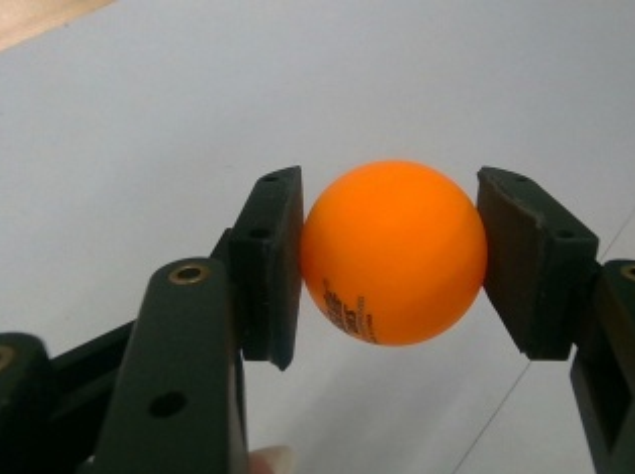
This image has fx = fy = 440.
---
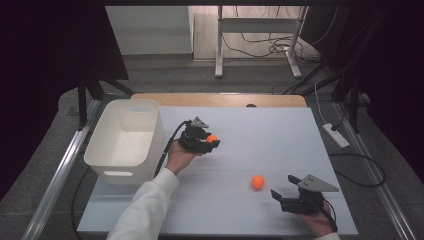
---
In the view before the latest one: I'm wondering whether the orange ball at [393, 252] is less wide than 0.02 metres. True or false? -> False
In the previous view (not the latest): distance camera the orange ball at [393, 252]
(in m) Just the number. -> 0.096
